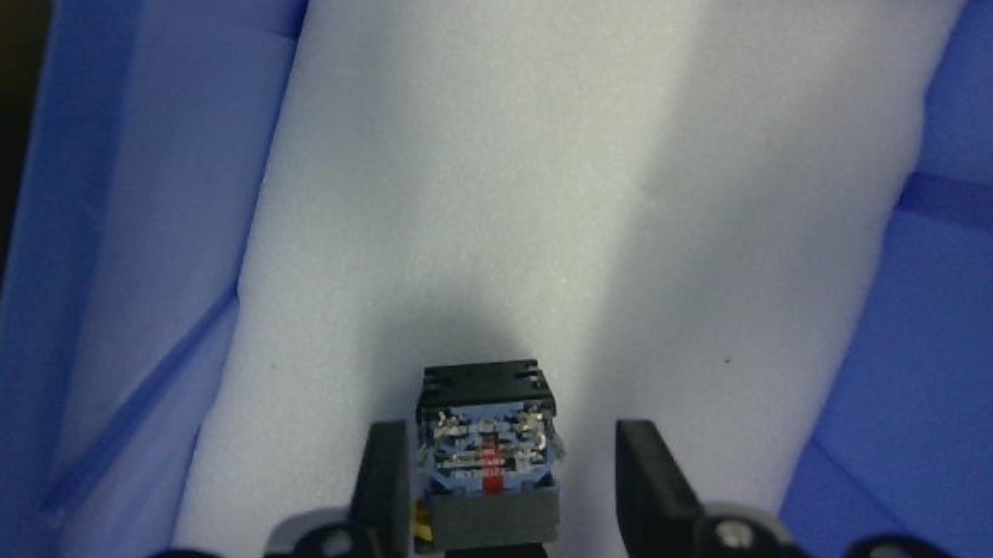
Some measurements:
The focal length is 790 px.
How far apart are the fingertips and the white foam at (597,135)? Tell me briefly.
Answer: Measured at the fingertips, my distance to the white foam at (597,135) is 0.095 m.
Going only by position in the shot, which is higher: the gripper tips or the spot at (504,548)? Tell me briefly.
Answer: In the shot, the gripper tips appear higher than the spot at (504,548).
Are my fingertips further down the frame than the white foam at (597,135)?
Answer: Yes.
